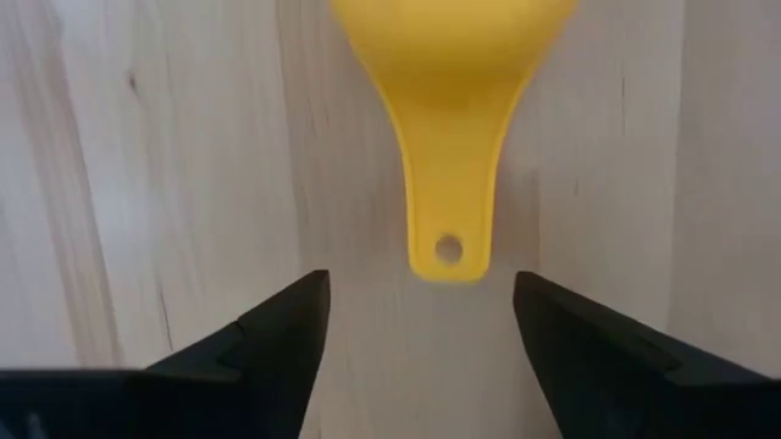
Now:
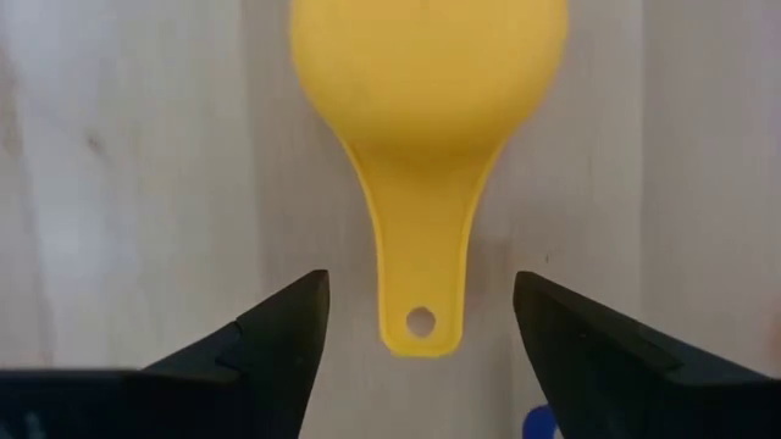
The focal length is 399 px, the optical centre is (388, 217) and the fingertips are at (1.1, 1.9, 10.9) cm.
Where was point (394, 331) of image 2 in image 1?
[423, 258]
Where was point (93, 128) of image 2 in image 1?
[134, 68]
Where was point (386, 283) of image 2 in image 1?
[416, 214]
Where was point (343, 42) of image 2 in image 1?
out of view
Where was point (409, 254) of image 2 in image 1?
[439, 184]
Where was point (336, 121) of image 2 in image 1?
[363, 45]
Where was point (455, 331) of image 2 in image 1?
[483, 259]
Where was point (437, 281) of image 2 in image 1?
[465, 209]
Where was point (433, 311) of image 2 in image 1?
[462, 239]
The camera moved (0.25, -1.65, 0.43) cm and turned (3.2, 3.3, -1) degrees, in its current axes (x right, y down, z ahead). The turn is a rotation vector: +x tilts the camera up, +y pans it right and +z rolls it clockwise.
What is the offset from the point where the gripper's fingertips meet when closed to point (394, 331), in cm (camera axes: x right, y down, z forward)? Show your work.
Same point in image 1: (423, 258)
Lens distortion: small
Without the rotation = (423, 258) rotated by (-3.2, -3.3, 1) degrees = (399, 281)
Parallax in y = 281 − 331 = -50 px
Pixels from centre = 281 − 217 = 64 px
Depth = (focal length × move down − pixels from centre × move ahead) ÷ parallax = (399 × (-1.65) − 64 × 0.43) ÷ (-50) = (-658.35 − 27.52) ÷ (-50) = -685.87 ÷ (-50) = 13.7 cm
Right of the camera = (x − centre x) × depth ÷ focal length = (394 − 388) × 13.7 ÷ 399 = 0.2 cm
Down from the camera = (y − centre y) × depth ÷ focal length = (331 − 217) × 13.7 ÷ 399 = 3.9 cm
Offset = (right, down, depth) − fingertips = (0.2, 3.9, 13.7) − (1.1, 1.9, 10.9) = (-0.9, 2.0, 2.8) cm
Would closing now pinch that exact spot? no
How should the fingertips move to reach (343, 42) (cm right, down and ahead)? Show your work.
Same point in image 1: out of view, so can't triangulate
Depth by eye ≈ 9.4 cm
Right of the camera = (x − centre x) × depth ÷ focal length = (343 − 388) × 9.4 ÷ 399 = -1.1 cm
Down from the camera = (y − centre y) × depth ÷ focal length = (42 − 217) × 9.4 ÷ 399 = -4.1 cm
Offset = (right, down, depth) − fingertips = (-1.1, -4.1, 9.4) − (1.1, 1.9, 10.9) = (-2.2, -6.0, -1.5) cm
Would closing now pinch that exact spot? no
